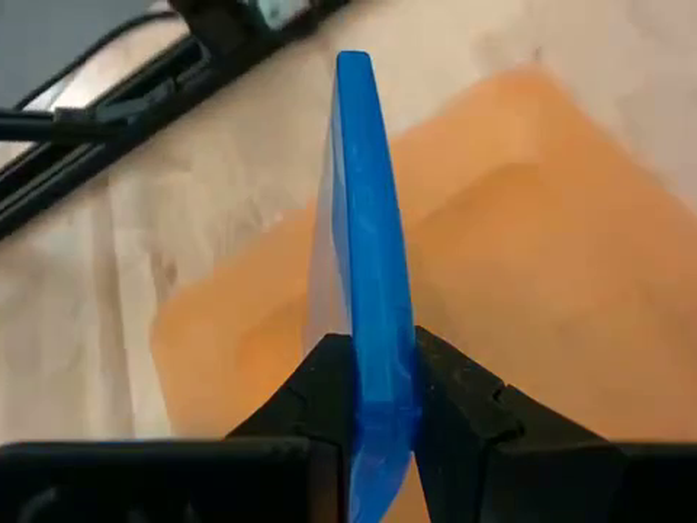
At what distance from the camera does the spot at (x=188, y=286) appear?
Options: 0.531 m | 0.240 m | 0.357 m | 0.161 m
0.357 m
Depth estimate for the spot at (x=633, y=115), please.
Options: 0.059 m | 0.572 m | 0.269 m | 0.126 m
0.269 m
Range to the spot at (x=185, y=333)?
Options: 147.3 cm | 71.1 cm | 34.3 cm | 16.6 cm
34.3 cm
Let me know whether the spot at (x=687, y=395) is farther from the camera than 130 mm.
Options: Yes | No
Yes
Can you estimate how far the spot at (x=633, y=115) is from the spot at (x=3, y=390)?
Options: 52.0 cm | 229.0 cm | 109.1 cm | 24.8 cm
52.0 cm
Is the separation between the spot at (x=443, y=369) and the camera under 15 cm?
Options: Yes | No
Yes
